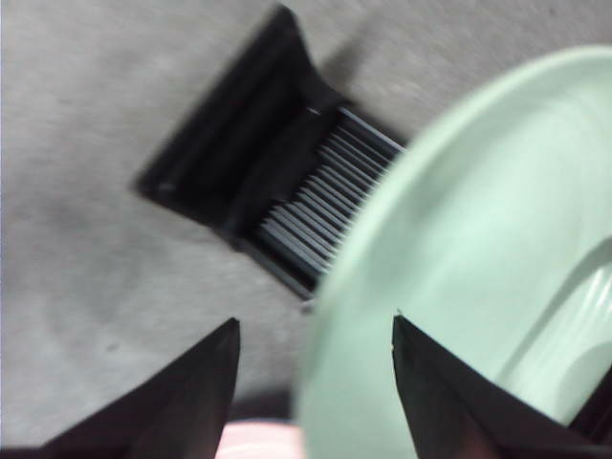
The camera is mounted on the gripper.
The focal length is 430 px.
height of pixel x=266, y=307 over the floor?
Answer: 0.0 centimeters
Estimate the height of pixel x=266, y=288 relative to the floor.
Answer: 0.0 centimeters
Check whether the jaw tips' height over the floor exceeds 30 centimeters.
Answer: no
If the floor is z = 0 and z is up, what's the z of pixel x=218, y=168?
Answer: 5.1 centimeters
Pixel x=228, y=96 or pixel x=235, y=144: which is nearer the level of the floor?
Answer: pixel x=235, y=144
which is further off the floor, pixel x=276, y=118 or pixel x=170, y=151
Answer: pixel x=170, y=151
